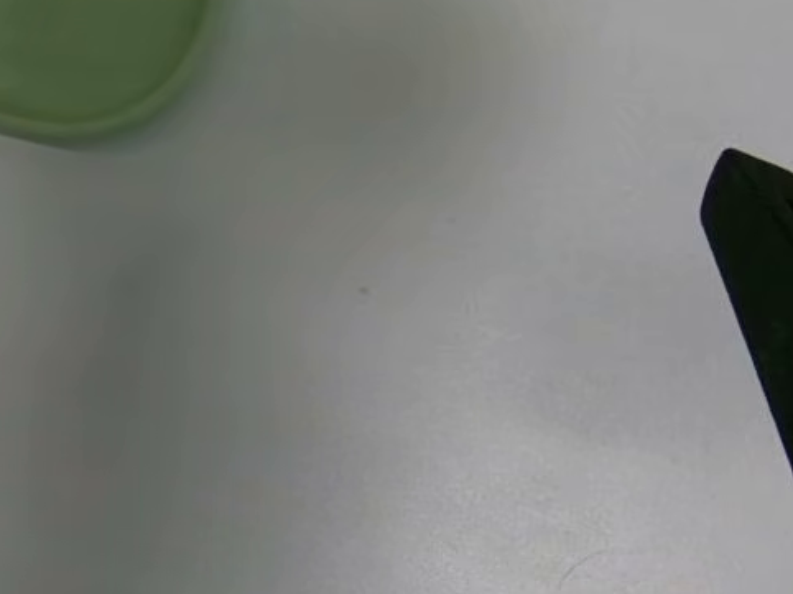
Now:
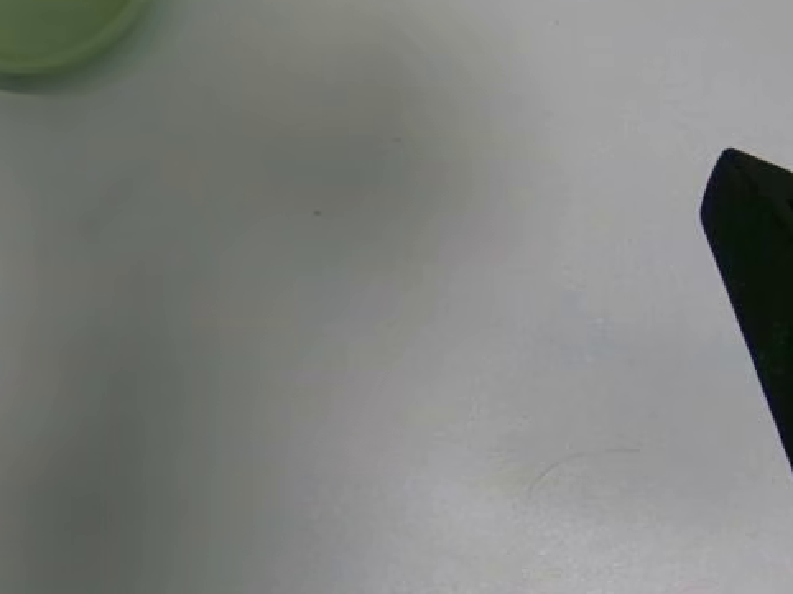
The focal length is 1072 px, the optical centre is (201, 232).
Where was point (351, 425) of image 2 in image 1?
[384, 512]
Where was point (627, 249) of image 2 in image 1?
[680, 353]
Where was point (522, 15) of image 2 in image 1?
[588, 103]
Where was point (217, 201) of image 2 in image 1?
[259, 277]
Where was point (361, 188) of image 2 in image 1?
[408, 273]
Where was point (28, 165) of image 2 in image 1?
[64, 226]
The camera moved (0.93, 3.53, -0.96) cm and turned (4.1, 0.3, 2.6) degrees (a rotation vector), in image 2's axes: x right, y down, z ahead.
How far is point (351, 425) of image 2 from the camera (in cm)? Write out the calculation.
Match in image 1: (384, 512)
Lens distortion: small
Corrected for the turn = (384, 512) rotated by (-4.1, -0.3, -2.6) degrees = (397, 587)
Parallax in y = 587 - 425 = 162 px
Pixels from centre = 587 - 232 = 355 px
Depth = (focal length * move down - pixels from centre * move ahead) / parallax = (1072 * 3.53 - 355 * (-0.96)) / 162 = (3784.16 - (-340.8)) / 162 = 4124.96 / 162 = 25.5 cm
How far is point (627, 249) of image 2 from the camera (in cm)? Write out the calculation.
Match in image 1: (680, 353)
Lens distortion: small
Corrected for the turn = (680, 353) rotated by (-4.1, -0.3, -2.6) degrees = (685, 409)
Parallax in y = 409 - 249 = 160 px
Pixels from centre = 409 - 232 = 177 px
Depth = (focal length * move down - pixels from centre * move ahead) / parallax = (1072 * 3.53 - 177 * (-0.96)) / 160 = (3784.16 - (-169.92)) / 160 = 3954.08 / 160 = 24.7 cm
